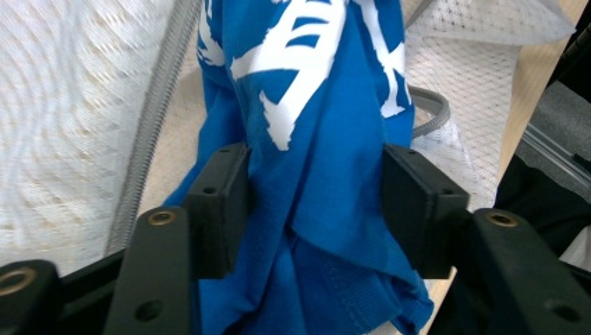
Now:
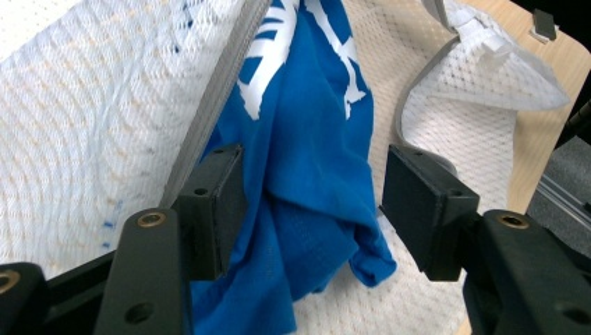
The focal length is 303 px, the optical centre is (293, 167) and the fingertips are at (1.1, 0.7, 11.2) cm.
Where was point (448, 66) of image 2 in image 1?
[444, 2]
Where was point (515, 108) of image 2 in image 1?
[516, 43]
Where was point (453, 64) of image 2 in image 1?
[449, 0]
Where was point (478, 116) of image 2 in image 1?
[477, 57]
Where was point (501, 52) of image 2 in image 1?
out of view
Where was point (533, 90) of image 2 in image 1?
[535, 21]
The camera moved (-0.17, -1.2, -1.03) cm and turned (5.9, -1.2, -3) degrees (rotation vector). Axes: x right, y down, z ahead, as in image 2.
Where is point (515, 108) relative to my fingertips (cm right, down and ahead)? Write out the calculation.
In image 1: (516, 43)
Lens distortion: small
Without the rotation = (516, 43) rotated by (-5.9, 1.2, 3) degrees = (523, 88)
Shift in y = 88 - 108 = -20 px
Pixels from centre = 88 - 167 = -79 px
Depth = (focal length · move down - pixels from centre · move ahead) / shift = (303 · (-1.2) - (-79) · (-1.03)) / (-20) = (-363.6 - 81.37) / (-20) = -444.97 / (-20) = 22.2 cm
Right of the camera ≈ 16.4 cm
Down from the camera ≈ -4.4 cm
Offset = (right, down, depth) - fingertips = (16.4, -4.4, 22.2) - (1.1, 0.7, 11.2) = (15.3, -5.1, 11.0) cm
Is that point where the fingertips would close? no
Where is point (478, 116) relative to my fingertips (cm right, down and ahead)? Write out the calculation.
In image 1: (477, 57)
Lens distortion: small, but the point shifts too little to triangulate reliably
Depth ≈ 23.2 cm
Right of the camera = (x - centre x) · depth / focal length = (478 - 293) · 23.2 / 303 = 14.2 cm
Down from the camera = (y - centre y) · depth / focal length = (116 - 167) · 23.2 / 303 = -3.9 cm
Offset = (right, down, depth) - fingertips = (14.2, -3.9, 23.2) - (1.1, 0.7, 11.2) = (13.1, -4.6, 12.0) cm
Is that point where the fingertips would close? no
